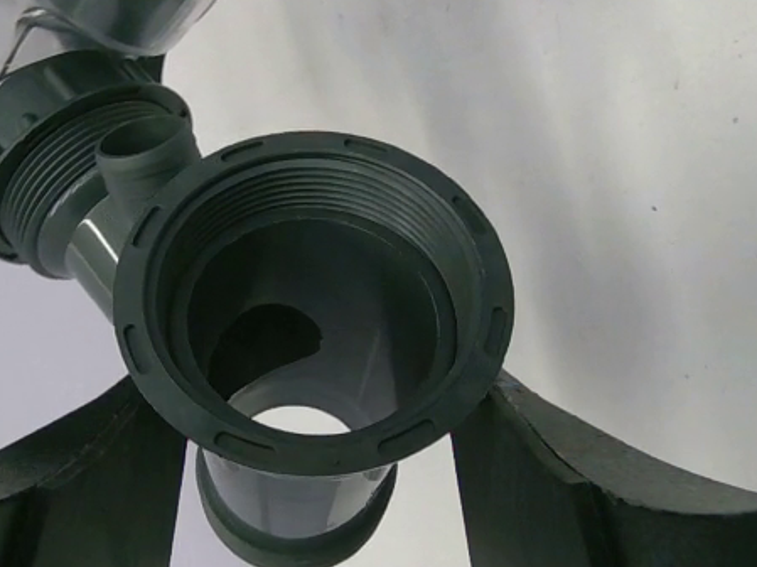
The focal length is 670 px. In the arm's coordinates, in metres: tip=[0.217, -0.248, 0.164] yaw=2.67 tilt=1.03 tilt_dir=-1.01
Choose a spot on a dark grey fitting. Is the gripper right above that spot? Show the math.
Dark grey fitting: pixel (311, 270)
Going straight down, the gripper lands at: (357, 346)
Error right in the image ~ -0.003 m
Error up in the image ~ 0.021 m
Image right, in the arm's axes = (cos(yaw), sin(yaw)) = (cos(2.67), sin(2.67)) = (-0.891, 0.454)
Image up, in the arm's axes = (-sin(yaw), cos(yaw)) = (-0.454, -0.891)
Move = error right * image right + error up * image up = -0.003 * (-0.891, 0.454) + 0.021 * (-0.454, -0.891) = (-0.007, -0.020) m
New position = tip + move = (0.217, -0.248) + (-0.007, -0.020) = (0.210, -0.268) m
Length of the move = sqrt((-0.007)**2 + (-0.020)**2) = 0.021 m
Lined up (within 0.02 m)? 0.021 >= 0.02, so no
